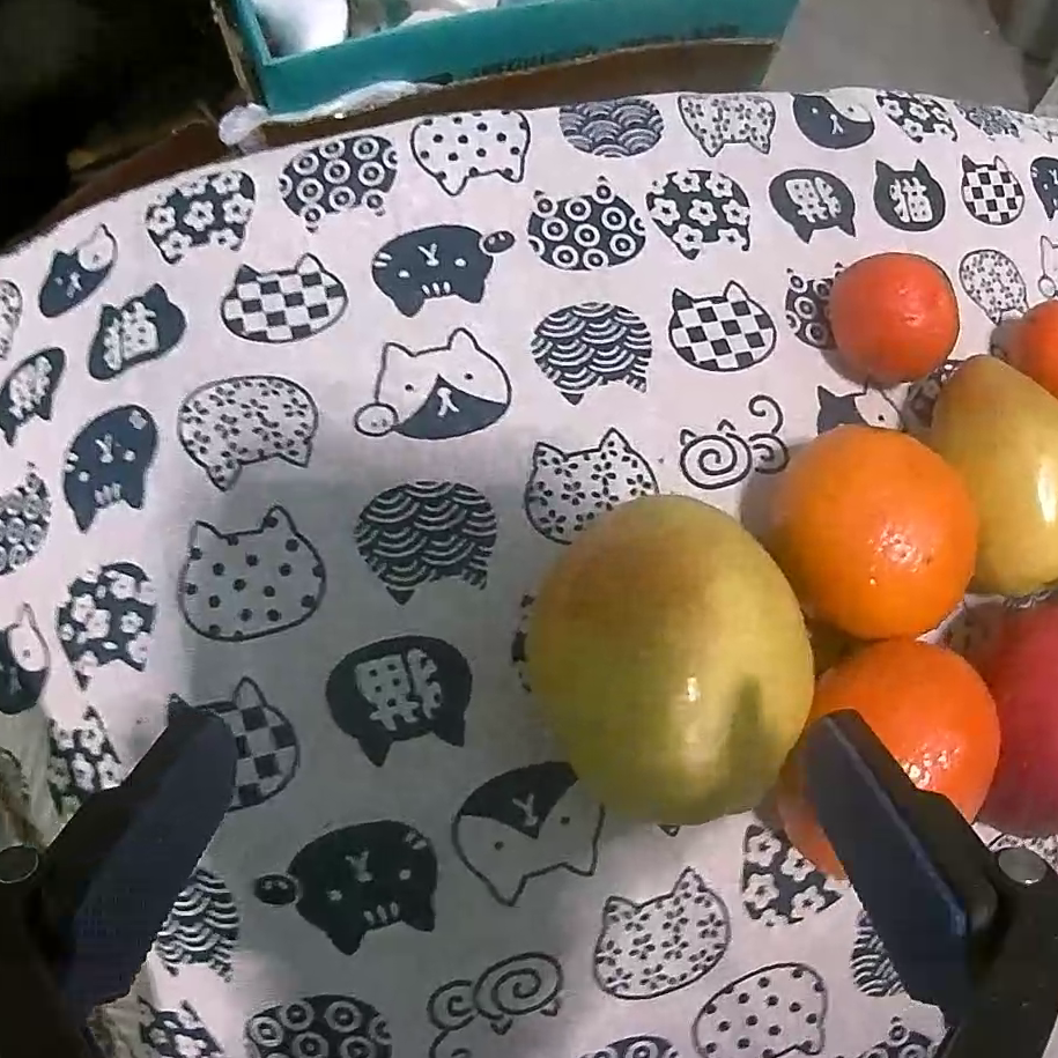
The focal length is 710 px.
If a box is put right beside the orange at [870, 532] on its left-hand side in the picture, is it horizontally closer to the yellow fruit at [671, 673] than the orange at [870, 532] is? yes
To push the orange at [870, 532] off the nearer of the photo's left and right edges, which side of it do I poke, left or right? left
